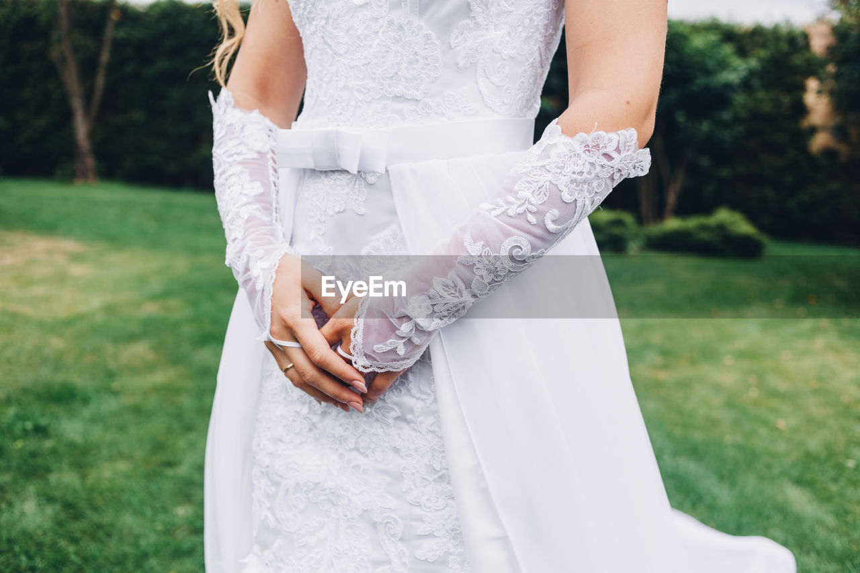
What would the lace glove at (x=497, y=242) measure tip to tip in inches?
=> 13.3 in
Next: overall length of the satin bow at (x=333, y=149). Measure in inches.
=> 4.5 in
Tell me how wide the dress skirt at (x=450, y=422) is. Measure in inches.
=> 24.0 in
what is distance between the dress skirt at (x=450, y=422) and the lace glove at (x=497, y=242)
Measure in inches.
=> 7.3 in
